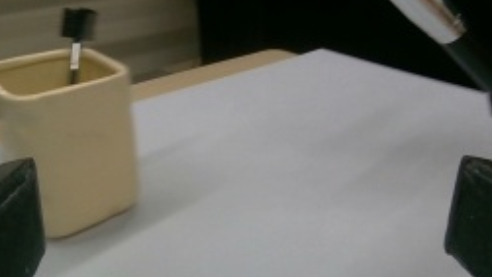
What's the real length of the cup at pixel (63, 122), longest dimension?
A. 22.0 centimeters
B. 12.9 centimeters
B
